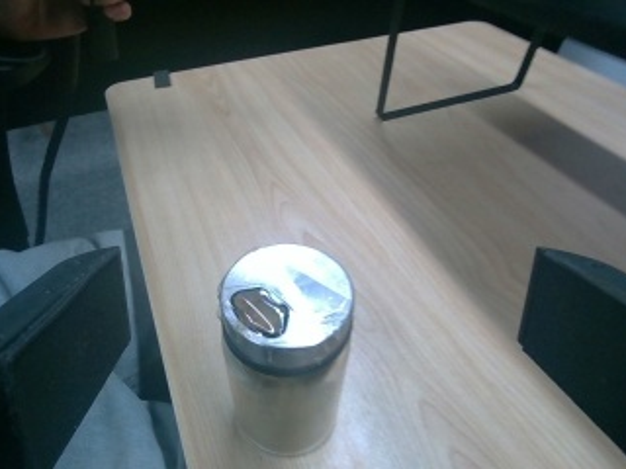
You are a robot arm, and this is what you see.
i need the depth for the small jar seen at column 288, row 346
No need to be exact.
19 cm or so.
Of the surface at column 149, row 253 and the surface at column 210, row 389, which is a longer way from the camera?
The surface at column 149, row 253 is further away.
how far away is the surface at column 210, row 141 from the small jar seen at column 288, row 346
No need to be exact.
My estimate is 42 cm.
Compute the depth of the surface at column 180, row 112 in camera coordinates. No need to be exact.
The depth is 61 cm.
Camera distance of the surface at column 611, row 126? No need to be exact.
Estimated at 59 cm.
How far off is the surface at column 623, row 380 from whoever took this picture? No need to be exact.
About 7 cm.
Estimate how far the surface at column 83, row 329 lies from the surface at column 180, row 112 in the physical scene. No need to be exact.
My estimate is 59 cm.
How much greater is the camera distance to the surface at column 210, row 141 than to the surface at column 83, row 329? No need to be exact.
The surface at column 210, row 141 is 48 cm farther back.
